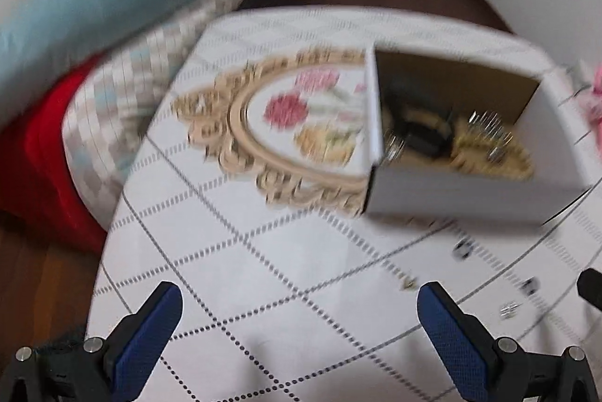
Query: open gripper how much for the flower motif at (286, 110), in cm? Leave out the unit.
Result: 4
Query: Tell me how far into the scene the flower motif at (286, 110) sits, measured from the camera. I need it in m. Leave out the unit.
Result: 0.27
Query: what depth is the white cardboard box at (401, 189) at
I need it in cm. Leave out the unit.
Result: 17
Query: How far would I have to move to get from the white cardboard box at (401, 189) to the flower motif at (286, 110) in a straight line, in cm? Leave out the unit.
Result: 15
